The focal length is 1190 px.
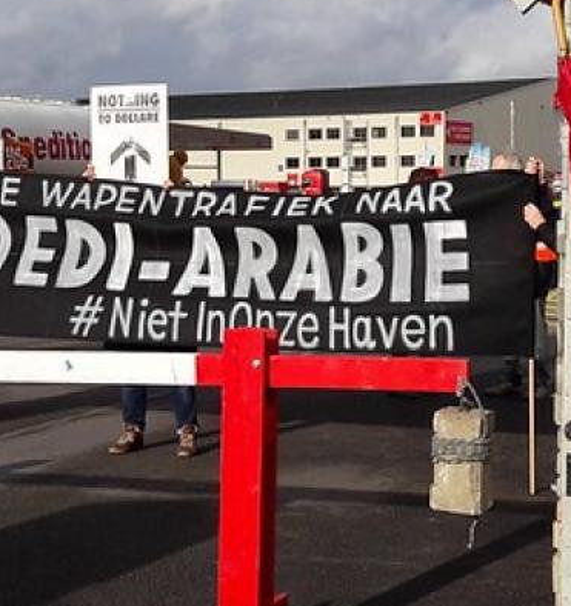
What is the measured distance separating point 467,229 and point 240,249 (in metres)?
1.10

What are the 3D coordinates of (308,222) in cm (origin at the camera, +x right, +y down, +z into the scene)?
(11, -39, 578)

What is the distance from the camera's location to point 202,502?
6.97m

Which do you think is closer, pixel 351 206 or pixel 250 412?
pixel 250 412

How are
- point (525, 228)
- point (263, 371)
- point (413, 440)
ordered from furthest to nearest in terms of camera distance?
point (413, 440), point (525, 228), point (263, 371)

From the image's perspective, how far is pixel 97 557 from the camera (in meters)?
5.94

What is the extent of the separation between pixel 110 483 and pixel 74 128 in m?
14.4

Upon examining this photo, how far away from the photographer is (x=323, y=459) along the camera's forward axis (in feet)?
27.0

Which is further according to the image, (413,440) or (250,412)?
(413,440)

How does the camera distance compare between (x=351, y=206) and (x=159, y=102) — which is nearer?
(x=351, y=206)

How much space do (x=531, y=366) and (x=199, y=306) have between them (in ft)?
7.34

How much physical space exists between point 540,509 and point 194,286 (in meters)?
2.52

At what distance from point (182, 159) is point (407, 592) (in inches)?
216

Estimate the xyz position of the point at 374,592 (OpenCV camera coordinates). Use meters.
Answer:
(0.40, 1.31, 5.40)

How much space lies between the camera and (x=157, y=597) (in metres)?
5.33

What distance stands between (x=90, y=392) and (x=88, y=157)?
10.9 meters

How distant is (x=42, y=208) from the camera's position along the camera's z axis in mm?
5752

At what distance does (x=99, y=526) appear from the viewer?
6493mm

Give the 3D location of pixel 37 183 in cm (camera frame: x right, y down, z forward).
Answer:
(-120, -58, 579)

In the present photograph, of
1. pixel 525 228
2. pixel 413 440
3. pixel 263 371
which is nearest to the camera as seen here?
pixel 263 371

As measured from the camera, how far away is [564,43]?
433cm

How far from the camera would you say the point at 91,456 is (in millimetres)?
8297

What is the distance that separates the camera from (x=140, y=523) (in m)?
6.55
